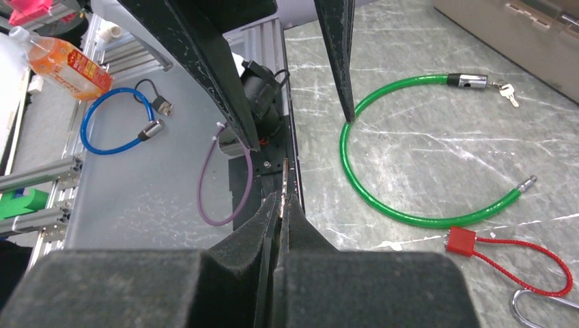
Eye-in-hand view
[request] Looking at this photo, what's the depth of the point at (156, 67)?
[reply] 0.753 m
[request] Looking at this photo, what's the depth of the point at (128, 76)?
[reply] 0.773 m
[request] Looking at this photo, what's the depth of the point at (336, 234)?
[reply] 0.458 m
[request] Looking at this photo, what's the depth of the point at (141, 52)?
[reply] 0.802 m
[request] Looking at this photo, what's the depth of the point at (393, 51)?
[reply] 0.569 m
